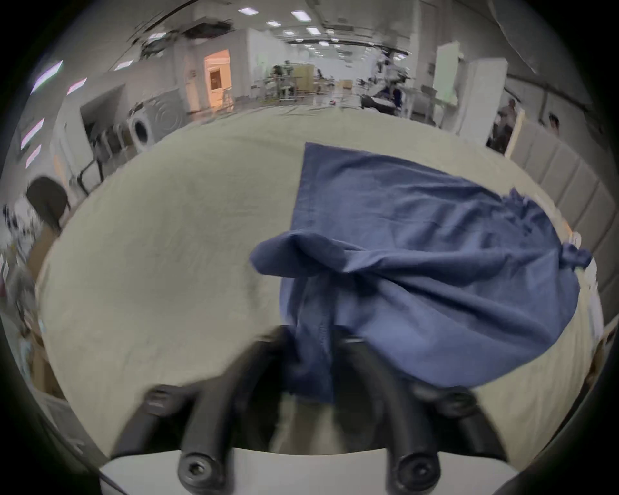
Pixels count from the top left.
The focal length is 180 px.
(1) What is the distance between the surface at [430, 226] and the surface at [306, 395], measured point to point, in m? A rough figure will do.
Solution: about 0.17m
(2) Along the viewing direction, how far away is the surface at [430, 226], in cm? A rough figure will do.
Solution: about 15cm
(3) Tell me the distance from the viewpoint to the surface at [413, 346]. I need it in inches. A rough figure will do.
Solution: about 4in
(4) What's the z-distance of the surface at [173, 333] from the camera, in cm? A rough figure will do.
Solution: about 10cm
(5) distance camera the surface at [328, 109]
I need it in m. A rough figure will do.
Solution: about 0.59m
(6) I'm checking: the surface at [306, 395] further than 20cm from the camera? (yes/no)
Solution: no
